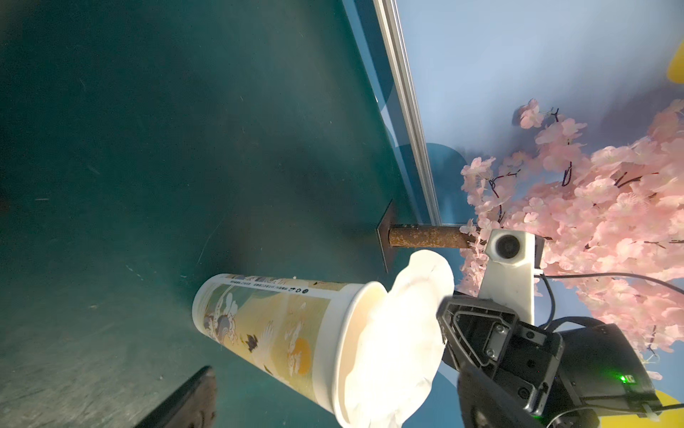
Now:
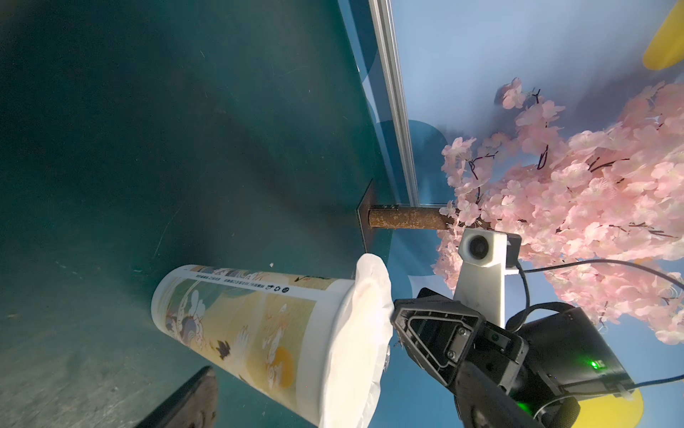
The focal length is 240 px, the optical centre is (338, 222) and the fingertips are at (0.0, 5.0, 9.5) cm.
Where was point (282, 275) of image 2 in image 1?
[303, 280]
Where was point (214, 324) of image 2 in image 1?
[245, 320]
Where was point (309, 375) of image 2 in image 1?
[322, 362]
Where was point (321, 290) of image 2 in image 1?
[335, 291]
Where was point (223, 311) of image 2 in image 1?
[252, 309]
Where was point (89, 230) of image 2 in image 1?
[150, 240]
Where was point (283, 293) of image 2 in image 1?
[303, 293]
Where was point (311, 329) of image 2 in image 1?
[325, 322]
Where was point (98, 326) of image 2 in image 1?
[151, 320]
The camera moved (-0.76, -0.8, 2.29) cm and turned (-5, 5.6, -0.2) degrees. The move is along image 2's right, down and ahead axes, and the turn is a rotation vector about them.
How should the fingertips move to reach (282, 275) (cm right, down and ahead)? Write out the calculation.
Match in image 1: (303, 280)
Lens distortion: small
With the camera's turn undone = (303, 280) rotated by (5, -5.6, 0.2) degrees = (279, 259)
Parallax in y = 259 − 275 = -16 px
Pixels from centre = 259 − 222 = 37 px
Depth = (focal length × move down − pixels from centre × move ahead) ÷ parallax = (240 × (-0.8) − 37 × 2.29) ÷ (-16) = (-192 − 84.73) ÷ (-16) = -276.73 ÷ (-16) = 17.3 cm
Right of the camera ≈ -4.1 cm
Down from the camera ≈ 3.6 cm
From the fingertips = (right, down, depth) − fingertips = (-4.1, 3.6, 17.3) − (0.0, 5.0, 9.5) = (-4.1, -1.4, 7.8) cm
Would closing now pinch that exact spot? no
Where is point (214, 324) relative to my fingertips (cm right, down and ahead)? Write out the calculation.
Match in image 1: (245, 320)
Lens distortion: small
With the camera's turn undone = (245, 320) rotated by (5, -5.6, 0.2) degrees = (220, 300)
Parallax in y = 300 − 324 = -24 px
Pixels from centre = 300 − 222 = 78 px
Depth = (focal length × move down − pixels from centre × move ahead) ÷ parallax = (240 × (-0.8) − 78 × 2.29) ÷ (-24) = (-192 − 178.62) ÷ (-24) = -370.62 ÷ (-24) = 15.4 cm
Right of the camera ≈ -7.9 cm
Down from the camera ≈ 6.1 cm
From the fingertips = (right, down, depth) − fingertips = (-7.9, 6.1, 15.4) − (0.0, 5.0, 9.5) = (-7.9, 1.1, 5.9) cm
Would closing now pinch that exact spot? no
